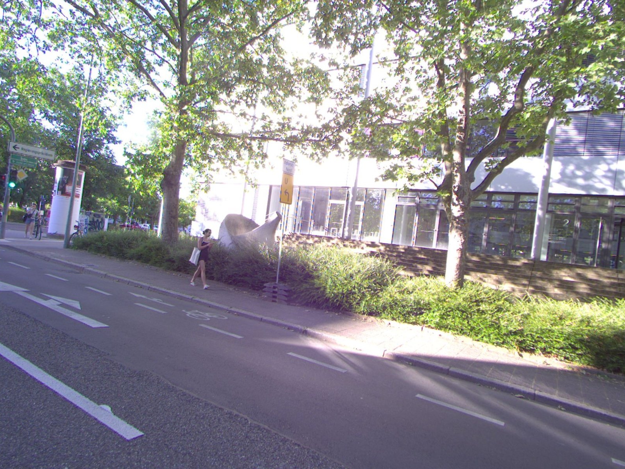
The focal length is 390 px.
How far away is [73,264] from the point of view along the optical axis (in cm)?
1226

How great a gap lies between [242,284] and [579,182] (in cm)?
1607

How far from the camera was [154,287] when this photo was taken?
9.95 m

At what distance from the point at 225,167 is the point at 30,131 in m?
30.8

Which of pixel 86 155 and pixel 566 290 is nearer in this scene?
pixel 566 290

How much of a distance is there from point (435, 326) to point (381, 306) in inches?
47.8

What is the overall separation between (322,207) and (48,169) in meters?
27.9

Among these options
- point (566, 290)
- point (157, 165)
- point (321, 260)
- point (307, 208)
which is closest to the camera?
point (321, 260)

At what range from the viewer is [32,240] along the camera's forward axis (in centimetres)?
1883

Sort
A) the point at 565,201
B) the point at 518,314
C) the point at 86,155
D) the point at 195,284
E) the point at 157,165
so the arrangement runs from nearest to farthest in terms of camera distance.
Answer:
the point at 518,314, the point at 195,284, the point at 157,165, the point at 565,201, the point at 86,155

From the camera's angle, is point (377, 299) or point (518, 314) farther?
point (377, 299)

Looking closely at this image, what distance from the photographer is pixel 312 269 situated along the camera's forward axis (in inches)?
387

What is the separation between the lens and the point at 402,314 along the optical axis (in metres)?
8.44

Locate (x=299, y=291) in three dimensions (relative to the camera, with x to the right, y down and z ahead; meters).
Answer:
(-0.32, 1.40, 9.72)

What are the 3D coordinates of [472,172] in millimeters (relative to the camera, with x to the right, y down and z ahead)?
(3505, -1296, 8511)

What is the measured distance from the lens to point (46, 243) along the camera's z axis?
60.4ft

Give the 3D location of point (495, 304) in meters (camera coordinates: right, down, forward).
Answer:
(3.82, 1.41, 8.01)

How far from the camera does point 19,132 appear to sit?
3444 cm

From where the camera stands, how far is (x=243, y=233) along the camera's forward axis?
13.7 m

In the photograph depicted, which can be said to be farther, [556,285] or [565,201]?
[565,201]

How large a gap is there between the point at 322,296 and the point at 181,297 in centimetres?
340

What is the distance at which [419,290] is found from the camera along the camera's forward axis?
8.88 metres

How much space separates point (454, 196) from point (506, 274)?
7.32 m
